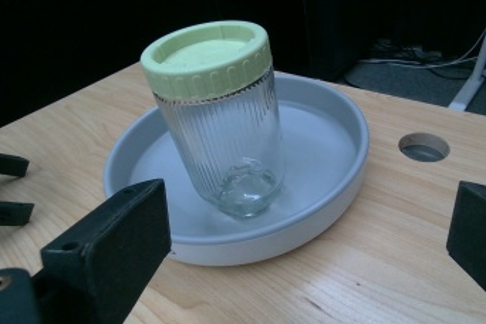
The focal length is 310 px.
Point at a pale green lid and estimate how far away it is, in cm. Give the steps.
Pixel: (223, 64)
Opposite edges: (146, 76), (267, 46)
Span in the image = sqrt((267 - 146)^2 + (76 - 46)^2) = 125 px
Physical span ≈ 7.1 cm
Depth = focal length * physical span / span in the image = 310 * 7.1 / 125 = 17.6 cm
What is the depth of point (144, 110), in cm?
45.7
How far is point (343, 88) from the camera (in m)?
0.432
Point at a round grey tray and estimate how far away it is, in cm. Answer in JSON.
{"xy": [218, 239], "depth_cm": 20.7}
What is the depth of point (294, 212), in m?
0.261
